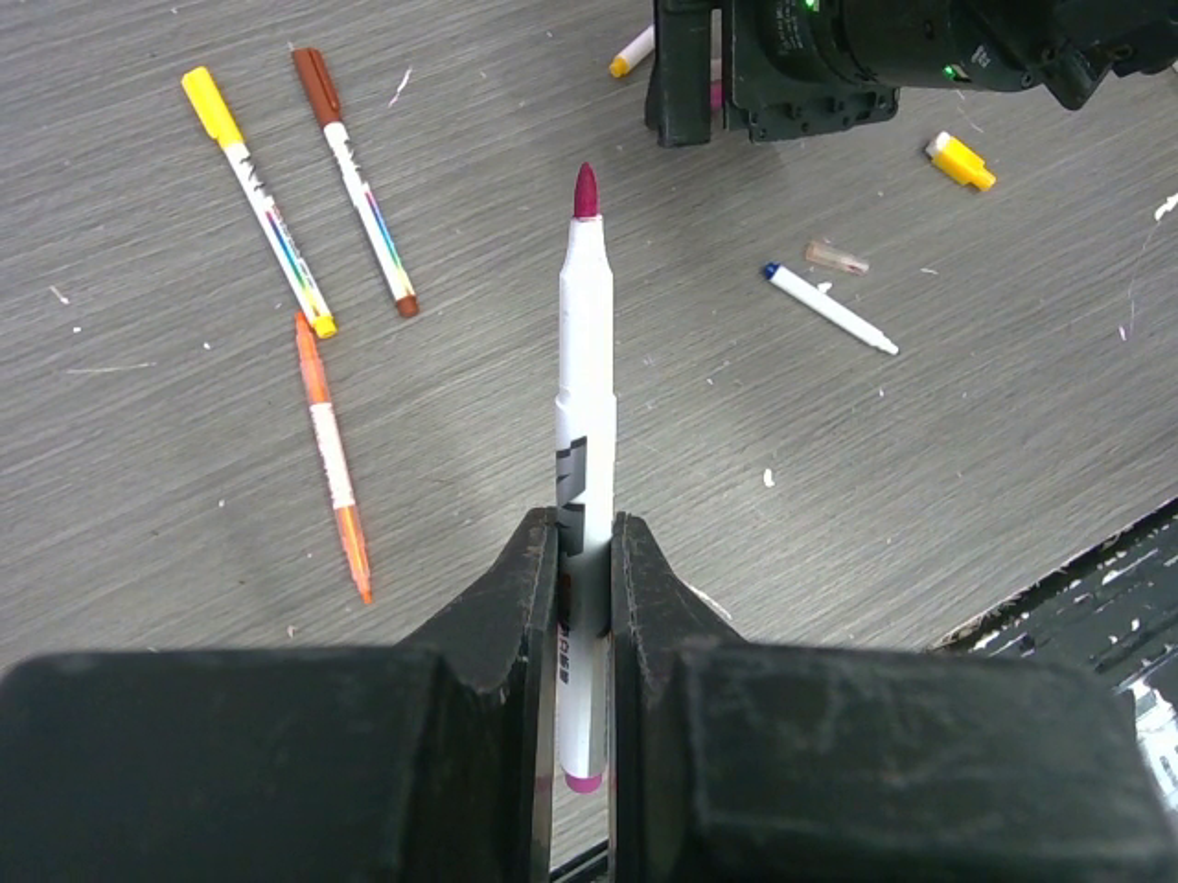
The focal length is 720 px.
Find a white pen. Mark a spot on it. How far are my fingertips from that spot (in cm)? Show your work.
Where the fingertips would meet: at (579, 527), depth: about 14.9 cm
White pen: at (792, 284), depth: about 37.2 cm
Forward = object depth - fingertip depth = 37.2 - 14.9 = 22.3 cm
Right of the fingertips: about 10.7 cm
Down from the fingertips: about -10.0 cm
Total distance = sqrt(forward^2 + right^2 + down^2) = sqrt(22.3^2 + 10.7^2 + (-10.0)^2) = 26.7 cm
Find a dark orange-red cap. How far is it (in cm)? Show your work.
Location: (308, 59)
Edge pixels: (304, 48), (332, 122)
Size in the image = sqrt((332 - 304)^2 + (122 - 48)^2) = 79 px
Real size: about 3.9 cm
Distance = focal length * real size / size in the image = 720 * 3.9 / 79 = 35.5 cm
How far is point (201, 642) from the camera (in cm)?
31.4
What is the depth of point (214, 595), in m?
0.317
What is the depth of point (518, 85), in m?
0.369
